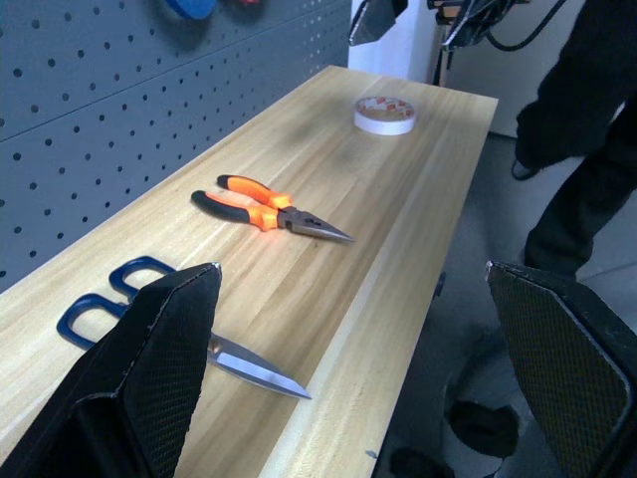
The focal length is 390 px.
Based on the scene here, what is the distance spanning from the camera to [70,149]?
302 millimetres

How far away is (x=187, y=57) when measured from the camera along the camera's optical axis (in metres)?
0.379

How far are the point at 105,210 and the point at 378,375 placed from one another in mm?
276

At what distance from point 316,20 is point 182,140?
324 mm

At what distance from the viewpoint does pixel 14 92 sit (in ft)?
0.832

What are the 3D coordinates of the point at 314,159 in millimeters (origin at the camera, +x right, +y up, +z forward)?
(-6, 93, 445)

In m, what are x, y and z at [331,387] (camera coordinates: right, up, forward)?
(0.008, -0.091, 0.245)

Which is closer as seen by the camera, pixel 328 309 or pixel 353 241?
pixel 328 309

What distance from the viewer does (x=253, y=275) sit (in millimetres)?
312

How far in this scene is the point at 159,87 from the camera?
36.1 cm

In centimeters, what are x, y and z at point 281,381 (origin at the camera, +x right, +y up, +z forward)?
(-2.3, -8.6, 24.0)

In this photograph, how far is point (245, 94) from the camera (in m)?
0.486

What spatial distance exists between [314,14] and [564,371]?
0.626 m

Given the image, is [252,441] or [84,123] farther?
[84,123]

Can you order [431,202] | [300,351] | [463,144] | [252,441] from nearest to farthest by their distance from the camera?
[252,441] → [300,351] → [431,202] → [463,144]

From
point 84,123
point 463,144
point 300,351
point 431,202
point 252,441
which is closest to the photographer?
point 252,441

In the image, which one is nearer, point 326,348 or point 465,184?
point 326,348

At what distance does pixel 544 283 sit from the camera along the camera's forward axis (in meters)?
0.081

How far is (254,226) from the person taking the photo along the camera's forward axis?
0.355 metres

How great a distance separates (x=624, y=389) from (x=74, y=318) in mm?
305

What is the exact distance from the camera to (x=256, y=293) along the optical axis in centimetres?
29.8

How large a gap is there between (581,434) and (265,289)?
0.819 ft

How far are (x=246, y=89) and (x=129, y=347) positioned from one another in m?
0.473
